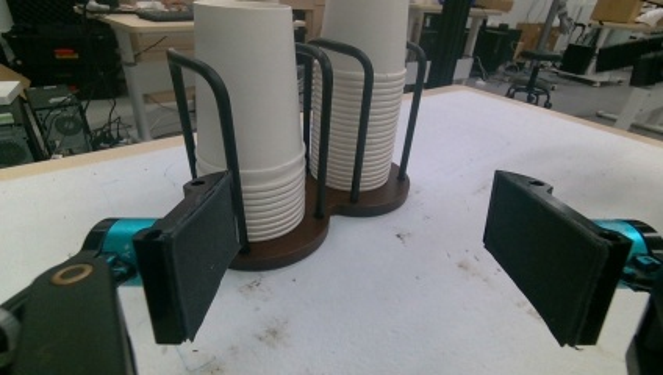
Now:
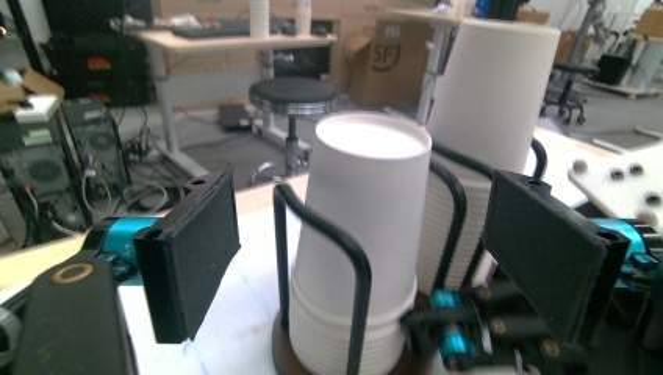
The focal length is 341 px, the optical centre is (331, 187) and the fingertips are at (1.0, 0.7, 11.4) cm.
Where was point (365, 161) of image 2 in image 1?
[230, 11]
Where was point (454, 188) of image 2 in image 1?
[323, 63]
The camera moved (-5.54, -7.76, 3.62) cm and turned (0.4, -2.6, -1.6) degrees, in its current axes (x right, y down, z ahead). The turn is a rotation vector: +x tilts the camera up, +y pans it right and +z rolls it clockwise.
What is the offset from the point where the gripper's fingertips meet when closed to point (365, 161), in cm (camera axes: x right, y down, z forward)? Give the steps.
Match in image 1: (230, 11)
Lens distortion: small
With the camera's turn undone = (230, 11) rotated by (-0.4, 2.6, 1.6) degrees = (252, 14)
Parallax in y = 14 − 161 = -147 px
Pixels from centre = 14 − 187 = -173 px
Depth = (focal length × move down − pixels from centre × move ahead) ÷ parallax = (341 × (-7.76) − (-173) × 3.62) ÷ (-147) = (-2646.16 − (-626.26)) ÷ (-147) = -2019.9 ÷ (-147) = 13.7 cm
Right of the camera = (x − centre x) × depth ÷ focal length = (365 − 331) × 13.7 ÷ 341 = 1.4 cm
Down from the camera = (y − centre y) × depth ÷ focal length = (161 − 187) × 13.7 ÷ 341 = -1.0 cm
From the fingertips = (right, down, depth) − fingertips = (1.4, -1.0, 13.7) − (1.0, 0.7, 11.4) = (0.4, -1.7, 2.3) cm
If I closed now, would that point be between the fingertips? no
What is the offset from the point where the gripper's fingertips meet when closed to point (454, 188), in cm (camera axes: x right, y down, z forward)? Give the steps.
Match in image 1: (323, 63)
Lens distortion: small
With the camera's turn undone = (323, 63) rotated by (-0.4, 2.6, 1.6) degrees = (342, 66)
Parallax in y = 66 − 188 = -122 px
Pixels from centre = 66 − 187 = -121 px
Depth = (focal length × move down − pixels from centre × move ahead) ÷ parallax = (341 × (-7.76) − (-121) × 3.62) ÷ (-122) = (-2646.16 − (-438.02)) ÷ (-122) = -2208.14 ÷ (-122) = 18.1 cm
Right of the camera = (x − centre x) × depth ÷ focal length = (454 − 331) × 18.1 ÷ 341 = 6.5 cm
Down from the camera = (y − centre y) × depth ÷ focal length = (188 − 187) × 18.1 ÷ 341 = 0.1 cm
From the fingertips = (right, down, depth) − fingertips = (6.5, 0.1, 18.1) − (1.0, 0.7, 11.4) = (5.5, -0.6, 6.7) cm
If I closed now, would that point be between the fingertips? no
